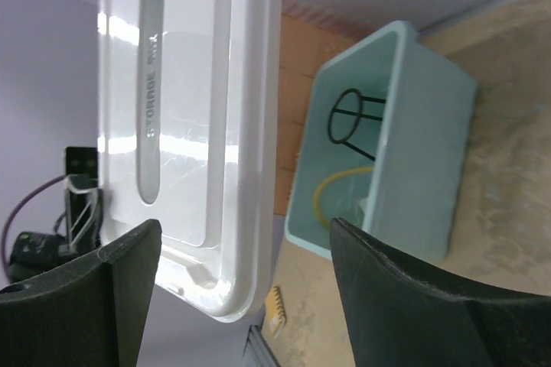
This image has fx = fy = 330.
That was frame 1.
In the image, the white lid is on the left.
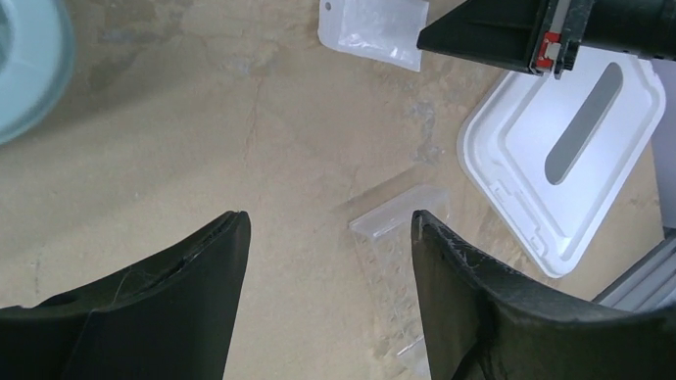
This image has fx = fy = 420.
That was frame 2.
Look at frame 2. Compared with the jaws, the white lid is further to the right in the image.
